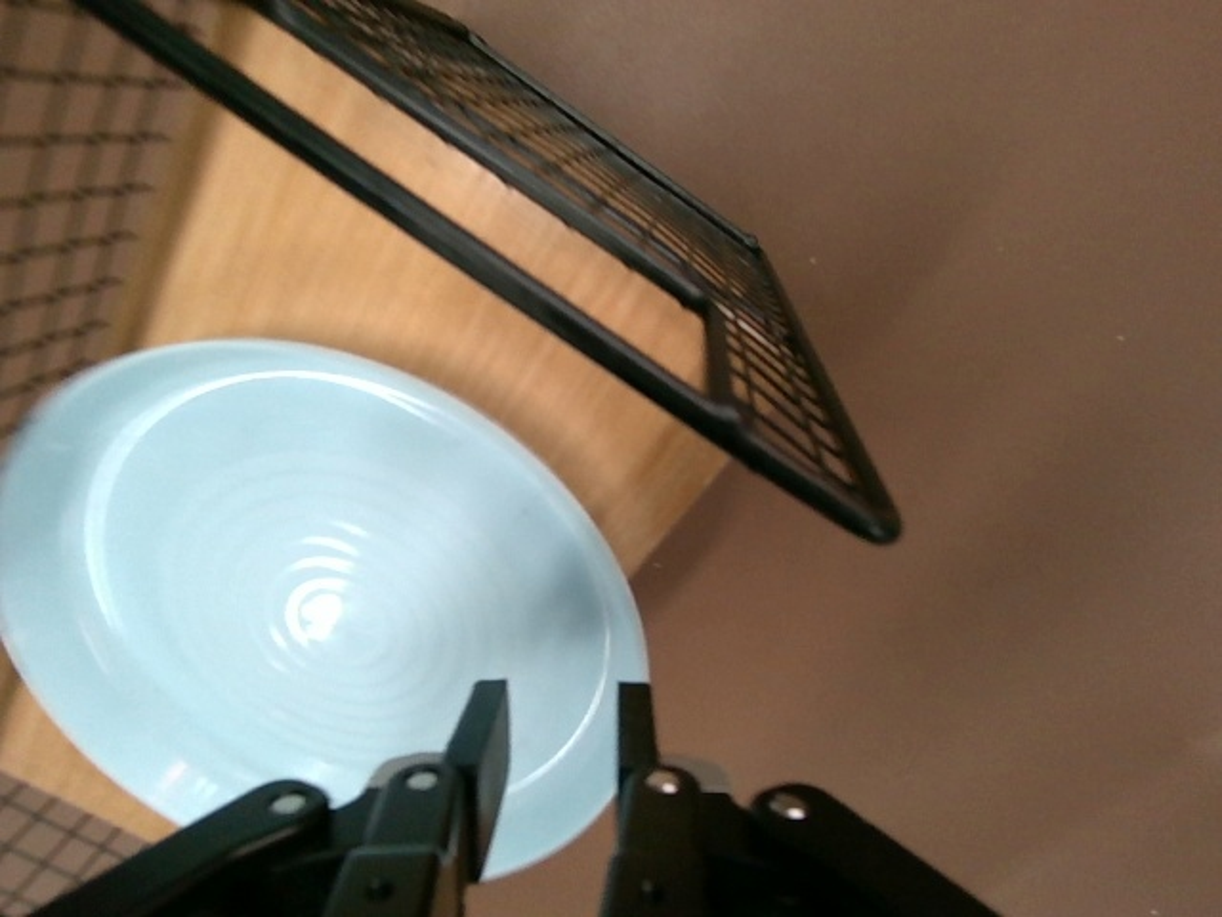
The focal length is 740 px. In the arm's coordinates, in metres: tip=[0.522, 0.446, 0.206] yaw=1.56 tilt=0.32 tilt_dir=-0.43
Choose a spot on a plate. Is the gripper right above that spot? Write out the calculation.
Plate: pixel (273, 549)
Going straight down, the gripper lands at: (590, 638)
Gap right in the image ≈ -0.090 m
Gap up in the image ≈ 0.017 m
Image right, in the arm's axes = (cos(yaw), sin(yaw)) = (cos(1.56), sin(1.56)) = (0.011, 1.000)
Image up, in the arm's axes = (-sin(yaw), cos(yaw)) = (-1.000, 0.011)
Move = gap right × image right + gap up × image up = -0.090 × (0.011, 1.000) + 0.017 × (-1.000, 0.011) = (-0.018, -0.090) m
Goal = tip + move = (0.522, 0.446) + (-0.018, -0.090) = (0.504, 0.356) m
Distance to move = √((-0.018)² + (-0.090)²) = 0.092 m
Lined up (within 0.02 m)? 0.092 ≥ 0.02, so no
